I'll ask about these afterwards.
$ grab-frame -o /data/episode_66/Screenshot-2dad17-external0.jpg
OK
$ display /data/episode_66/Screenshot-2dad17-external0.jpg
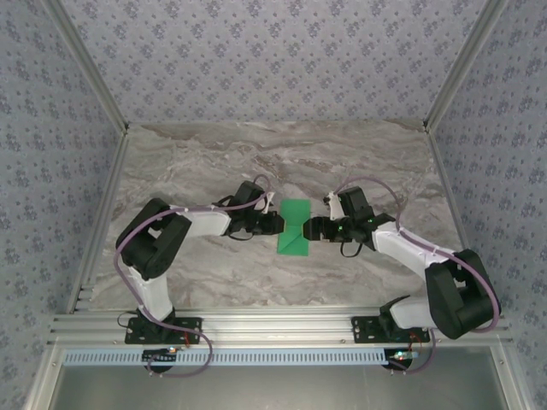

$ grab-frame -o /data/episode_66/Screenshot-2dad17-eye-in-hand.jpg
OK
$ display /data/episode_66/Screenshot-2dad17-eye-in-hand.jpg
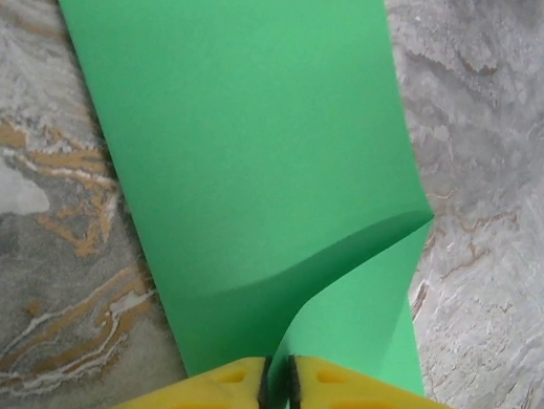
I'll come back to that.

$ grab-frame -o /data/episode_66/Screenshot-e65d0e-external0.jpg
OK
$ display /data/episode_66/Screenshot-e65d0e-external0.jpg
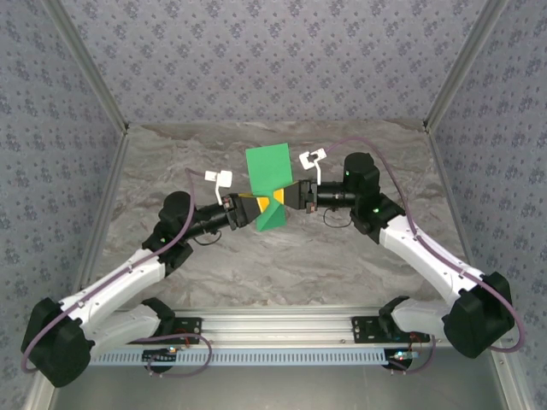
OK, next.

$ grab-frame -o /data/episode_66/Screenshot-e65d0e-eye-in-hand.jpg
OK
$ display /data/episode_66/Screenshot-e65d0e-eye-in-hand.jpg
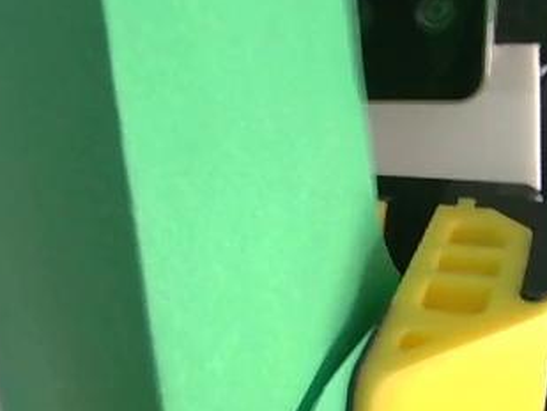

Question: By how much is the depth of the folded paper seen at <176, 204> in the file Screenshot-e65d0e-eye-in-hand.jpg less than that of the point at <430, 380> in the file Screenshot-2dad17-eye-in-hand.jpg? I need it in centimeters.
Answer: 9.6

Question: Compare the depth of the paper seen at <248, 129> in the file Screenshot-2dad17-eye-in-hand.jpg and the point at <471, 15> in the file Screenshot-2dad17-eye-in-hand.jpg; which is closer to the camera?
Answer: paper seen at <248, 129> in the file Screenshot-2dad17-eye-in-hand.jpg

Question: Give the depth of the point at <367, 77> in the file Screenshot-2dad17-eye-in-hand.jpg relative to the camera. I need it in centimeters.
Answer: 14.2

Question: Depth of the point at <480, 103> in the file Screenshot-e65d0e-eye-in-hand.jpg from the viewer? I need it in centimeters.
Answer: 16.9

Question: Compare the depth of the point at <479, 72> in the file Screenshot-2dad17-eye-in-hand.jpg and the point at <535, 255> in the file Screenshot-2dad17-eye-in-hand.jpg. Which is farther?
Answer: point at <535, 255> in the file Screenshot-2dad17-eye-in-hand.jpg

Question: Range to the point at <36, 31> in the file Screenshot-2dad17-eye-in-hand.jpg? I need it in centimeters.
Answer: 8.1

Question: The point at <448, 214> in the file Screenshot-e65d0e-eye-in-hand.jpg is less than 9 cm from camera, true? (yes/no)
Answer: no

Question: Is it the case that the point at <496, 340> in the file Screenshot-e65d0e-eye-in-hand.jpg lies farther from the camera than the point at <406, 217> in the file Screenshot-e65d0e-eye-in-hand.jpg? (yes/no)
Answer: no

